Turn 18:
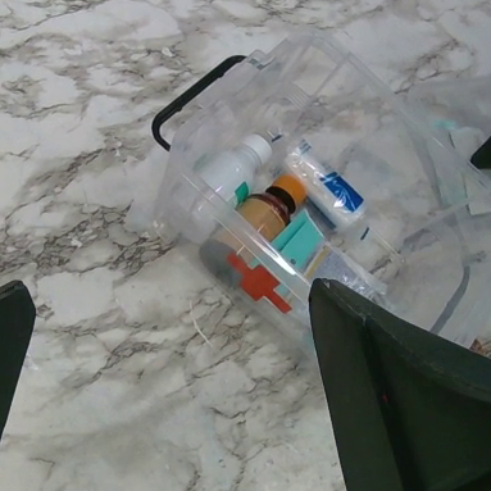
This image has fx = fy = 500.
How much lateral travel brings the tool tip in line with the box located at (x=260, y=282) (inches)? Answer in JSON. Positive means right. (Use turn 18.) {"right_in": 2.1}
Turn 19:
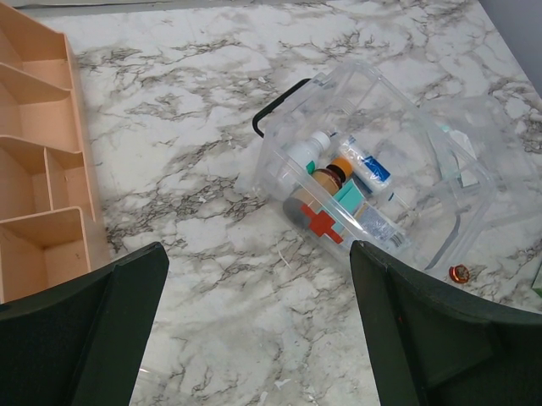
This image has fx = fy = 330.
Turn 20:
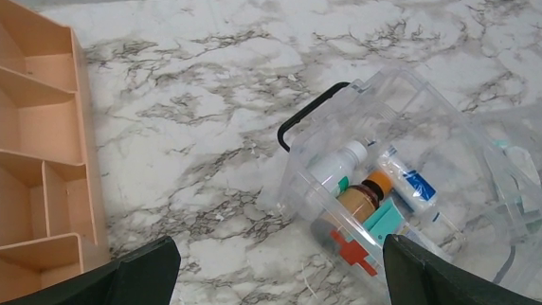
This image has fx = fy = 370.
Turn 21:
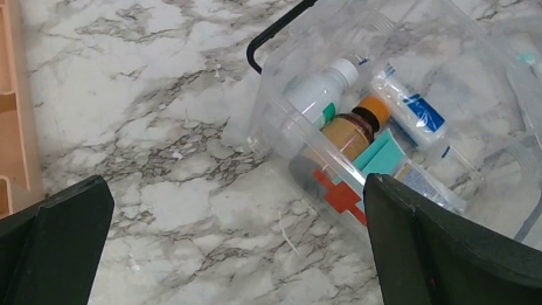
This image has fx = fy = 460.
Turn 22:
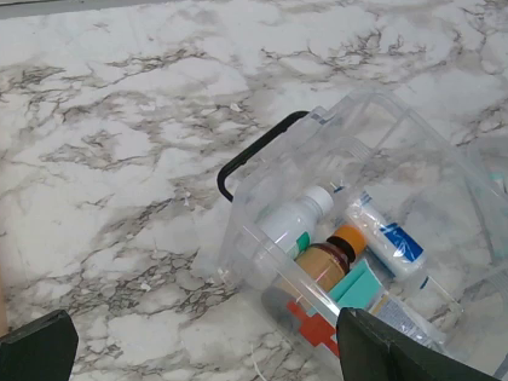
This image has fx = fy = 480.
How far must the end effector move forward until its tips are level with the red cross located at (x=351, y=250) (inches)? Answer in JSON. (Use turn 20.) {"estimate_in": 3.9}
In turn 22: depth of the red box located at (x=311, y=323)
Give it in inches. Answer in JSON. {"estimate_in": 13.4}
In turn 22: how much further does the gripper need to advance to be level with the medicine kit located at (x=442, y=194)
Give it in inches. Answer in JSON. {"estimate_in": 10.8}
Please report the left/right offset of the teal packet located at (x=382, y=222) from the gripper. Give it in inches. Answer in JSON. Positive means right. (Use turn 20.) {"right_in": 3.8}
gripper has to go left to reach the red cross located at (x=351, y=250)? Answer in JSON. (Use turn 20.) {"estimate": false}
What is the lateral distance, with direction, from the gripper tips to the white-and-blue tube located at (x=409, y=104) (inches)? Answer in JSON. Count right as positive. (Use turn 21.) {"right_in": 5.7}
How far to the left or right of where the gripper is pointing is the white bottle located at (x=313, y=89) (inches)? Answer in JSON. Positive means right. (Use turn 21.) {"right_in": 2.2}
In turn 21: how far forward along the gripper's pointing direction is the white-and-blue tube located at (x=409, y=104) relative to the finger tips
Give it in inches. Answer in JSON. {"estimate_in": 7.8}
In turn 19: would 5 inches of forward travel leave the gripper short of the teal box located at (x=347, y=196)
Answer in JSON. {"estimate": true}
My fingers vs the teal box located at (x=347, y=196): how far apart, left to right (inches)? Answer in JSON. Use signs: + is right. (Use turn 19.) {"right_in": 3.8}
